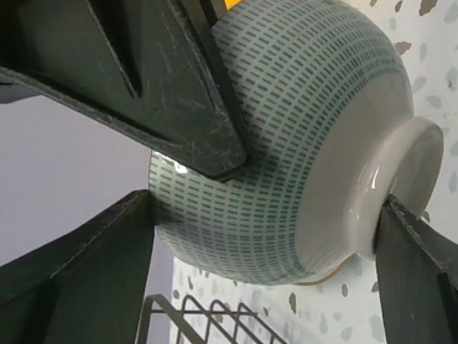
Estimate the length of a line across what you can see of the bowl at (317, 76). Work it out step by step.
True size ~ 8.8 cm
Edge pixels: (240, 280), (367, 18)
Apparent size = sqrt((367 - 240)**2 + (280 - 18)**2) = 291 px
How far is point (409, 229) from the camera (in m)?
0.109
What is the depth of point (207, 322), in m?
0.571
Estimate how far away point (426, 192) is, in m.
0.163
